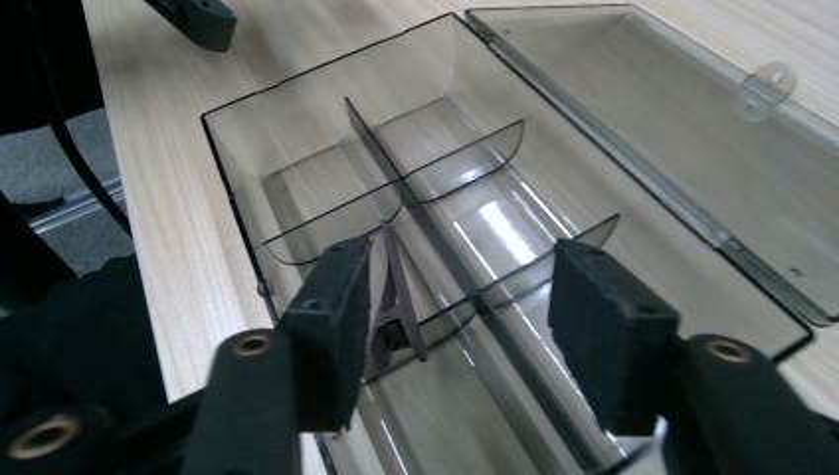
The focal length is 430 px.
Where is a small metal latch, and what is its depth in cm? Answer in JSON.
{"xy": [766, 86], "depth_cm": 21.3}
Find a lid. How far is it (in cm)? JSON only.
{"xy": [695, 123], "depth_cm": 20.7}
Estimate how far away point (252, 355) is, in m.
0.063
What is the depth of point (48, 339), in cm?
24.9
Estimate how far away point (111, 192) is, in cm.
108.1
